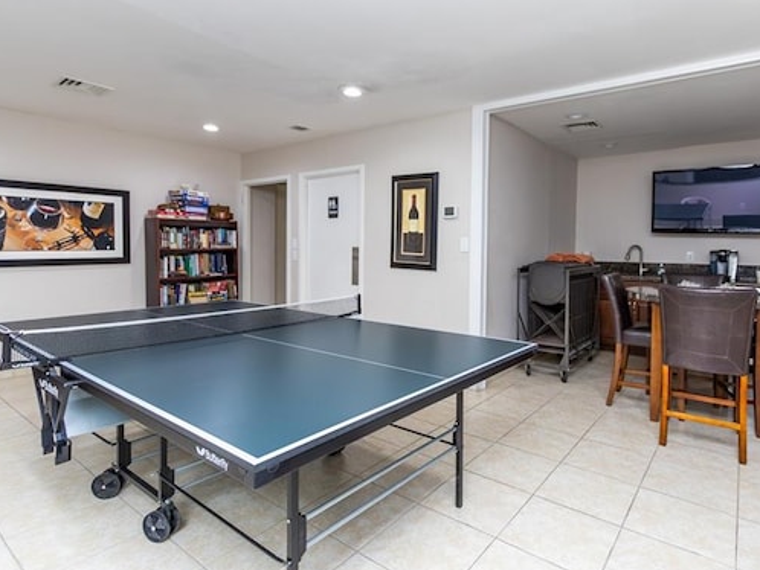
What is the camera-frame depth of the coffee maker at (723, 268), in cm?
474.2
